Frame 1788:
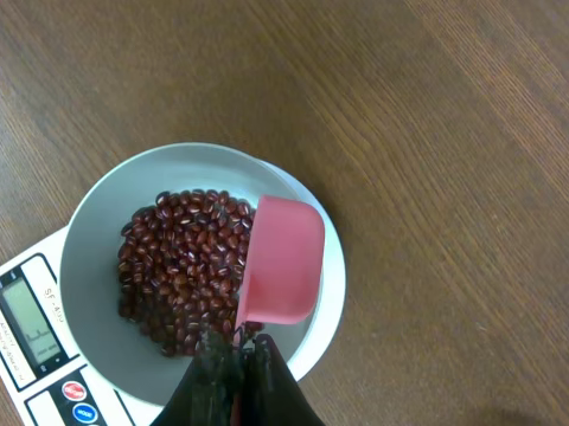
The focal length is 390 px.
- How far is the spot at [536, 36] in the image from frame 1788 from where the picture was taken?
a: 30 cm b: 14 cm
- a
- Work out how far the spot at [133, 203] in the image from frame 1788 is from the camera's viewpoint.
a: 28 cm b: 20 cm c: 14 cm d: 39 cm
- b
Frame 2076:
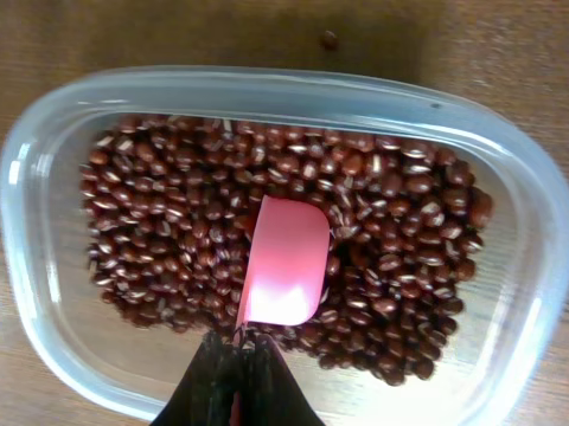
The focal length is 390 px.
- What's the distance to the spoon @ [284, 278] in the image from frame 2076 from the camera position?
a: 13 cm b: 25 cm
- a
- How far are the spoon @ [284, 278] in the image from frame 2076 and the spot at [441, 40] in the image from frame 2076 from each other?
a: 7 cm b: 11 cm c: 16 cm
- b
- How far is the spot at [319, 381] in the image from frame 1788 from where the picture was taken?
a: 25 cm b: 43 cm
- a
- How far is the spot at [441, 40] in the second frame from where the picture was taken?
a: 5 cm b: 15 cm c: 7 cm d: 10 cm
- b
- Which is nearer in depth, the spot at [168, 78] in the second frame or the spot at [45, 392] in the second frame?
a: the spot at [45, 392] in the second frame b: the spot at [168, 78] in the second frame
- b
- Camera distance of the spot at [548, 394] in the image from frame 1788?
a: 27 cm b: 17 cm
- a
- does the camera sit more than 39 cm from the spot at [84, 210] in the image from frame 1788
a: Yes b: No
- b
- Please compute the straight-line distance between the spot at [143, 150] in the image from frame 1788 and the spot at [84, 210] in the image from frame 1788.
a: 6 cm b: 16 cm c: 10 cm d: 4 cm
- c
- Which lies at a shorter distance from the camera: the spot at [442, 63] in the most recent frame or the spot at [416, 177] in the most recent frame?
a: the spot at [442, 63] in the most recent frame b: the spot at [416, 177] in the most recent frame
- b
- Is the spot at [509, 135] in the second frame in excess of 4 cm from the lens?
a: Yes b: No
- a
